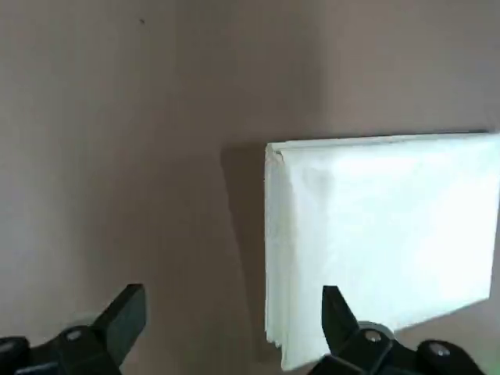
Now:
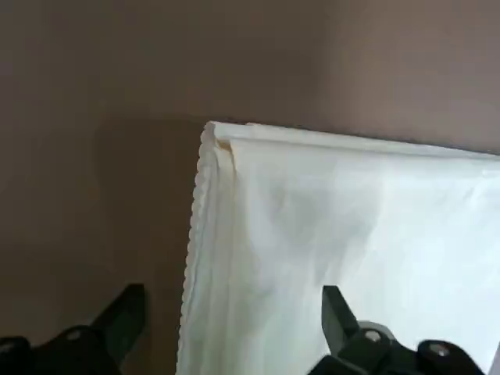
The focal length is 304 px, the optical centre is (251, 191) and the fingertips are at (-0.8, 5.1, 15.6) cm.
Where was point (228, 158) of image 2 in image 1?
[281, 160]
